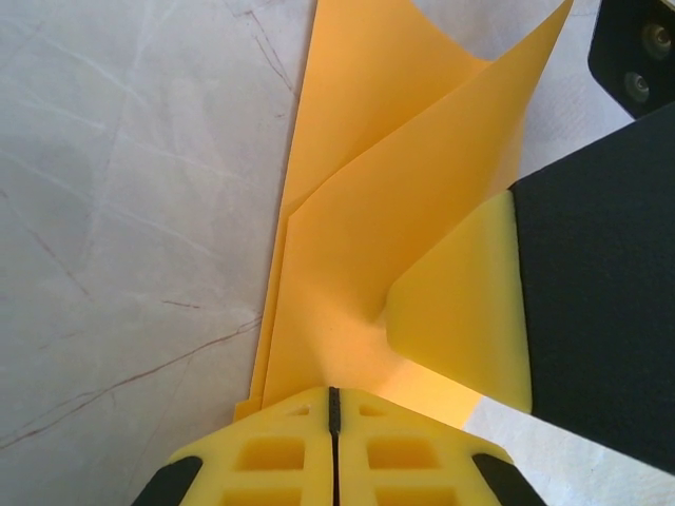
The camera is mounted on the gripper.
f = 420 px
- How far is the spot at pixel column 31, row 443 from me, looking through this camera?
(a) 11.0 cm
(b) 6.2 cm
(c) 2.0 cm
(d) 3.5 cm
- (b) 6.2 cm
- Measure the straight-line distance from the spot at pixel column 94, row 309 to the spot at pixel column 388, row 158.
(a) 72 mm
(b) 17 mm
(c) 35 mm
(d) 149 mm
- (a) 72 mm
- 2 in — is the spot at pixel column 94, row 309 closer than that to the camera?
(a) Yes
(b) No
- (b) No
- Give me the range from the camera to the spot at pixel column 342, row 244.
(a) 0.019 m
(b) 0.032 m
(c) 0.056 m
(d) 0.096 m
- (d) 0.096 m
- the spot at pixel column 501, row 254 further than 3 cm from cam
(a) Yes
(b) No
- (a) Yes
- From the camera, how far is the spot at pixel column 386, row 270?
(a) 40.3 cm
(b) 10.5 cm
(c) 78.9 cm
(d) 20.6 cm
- (b) 10.5 cm
